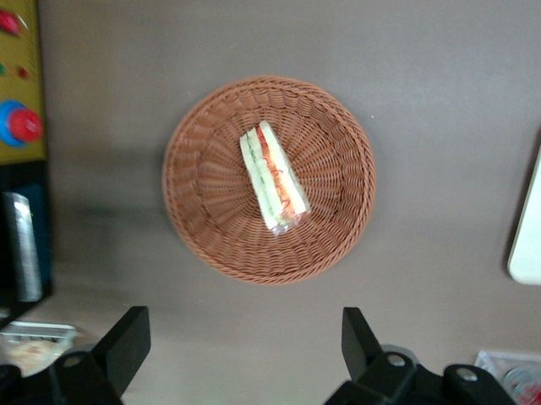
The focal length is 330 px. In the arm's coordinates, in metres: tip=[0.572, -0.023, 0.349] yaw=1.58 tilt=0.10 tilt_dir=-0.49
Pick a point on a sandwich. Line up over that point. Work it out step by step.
Sandwich: at (273, 177)
Spot straight below the gripper: (270, 200)
Gap right in the image ≈ 0.002 m
Gap up in the image ≈ 0.024 m
Image right, in the arm's axes = (cos(yaw), sin(yaw)) = (cos(1.58), sin(1.58)) = (-0.009, 1.000)
Image up, in the arm's axes = (-sin(yaw), cos(yaw)) = (-1.000, -0.009)
Move = gap right × image right + gap up × image up = 0.002 × (-0.009, 1.000) + 0.024 × (-1.000, -0.009) = (-0.024, 0.002) m
Goal = tip + move = (0.572, -0.023) + (-0.024, 0.002) = (0.548, -0.021) m
Length of the move = √((-0.024)² + 0.002²) = 0.024 m
Lined up before moving (within 0.02 m)? 0.024 ≥ 0.02, so no
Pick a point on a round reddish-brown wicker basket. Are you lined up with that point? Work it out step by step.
Round reddish-brown wicker basket: at (194, 212)
Spot straight below the gripper: (270, 200)
Gap right in the image ≈ -0.120 m
Gap up in the image ≈ -0.040 m
Image right, in the arm's axes = (cos(yaw), sin(yaw)) = (cos(1.58), sin(1.58)) = (-0.009, 1.000)
Image up, in the arm's axes = (-sin(yaw), cos(yaw)) = (-1.000, -0.009)
Move = gap right × image right + gap up × image up = -0.120 × (-0.009, 1.000) + (-0.040) × (-1.000, -0.009) = (0.041, -0.120) m
Goal = tip + move = (0.572, -0.023) + (0.041, -0.120) = (0.613, -0.143) m
Length of the move = √(0.041² + (-0.120)²) = 0.127 m
Lined up (within 0.02 m)? 0.127 ≥ 0.02, so no
